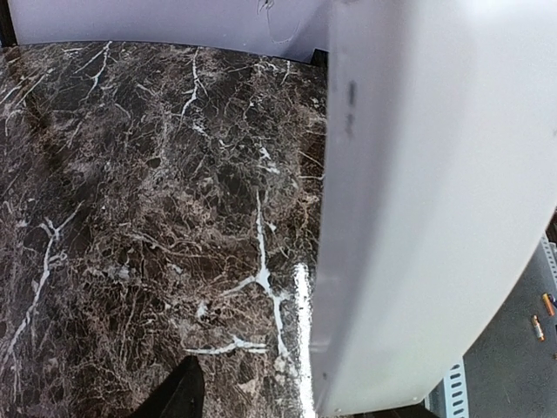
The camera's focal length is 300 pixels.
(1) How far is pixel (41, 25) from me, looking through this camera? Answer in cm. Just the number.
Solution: 42.0
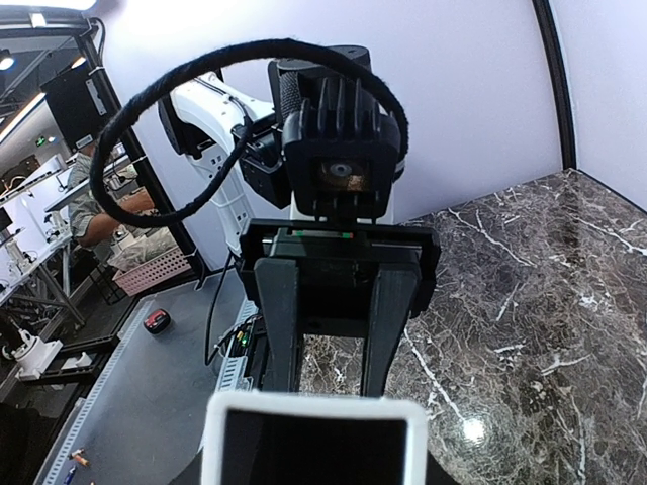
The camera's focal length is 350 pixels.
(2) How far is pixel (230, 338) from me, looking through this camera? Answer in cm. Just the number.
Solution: 63.1
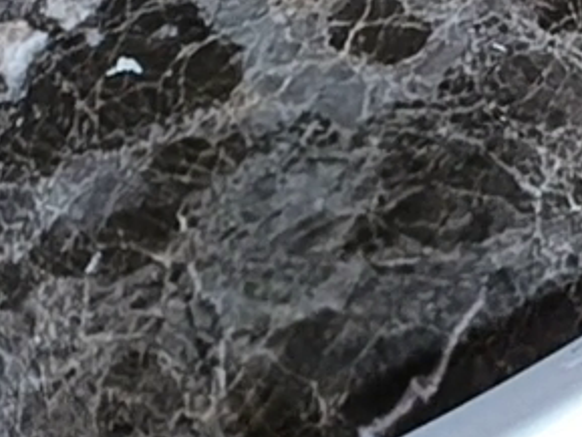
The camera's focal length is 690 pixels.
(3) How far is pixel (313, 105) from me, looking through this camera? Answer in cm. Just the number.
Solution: 12.5
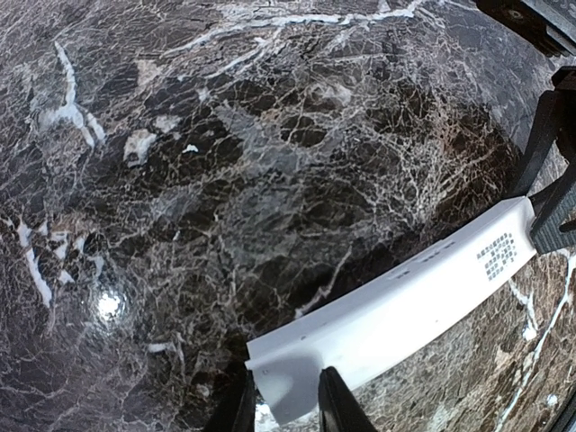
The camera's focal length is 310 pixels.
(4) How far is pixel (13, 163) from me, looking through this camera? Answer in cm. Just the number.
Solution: 10.4
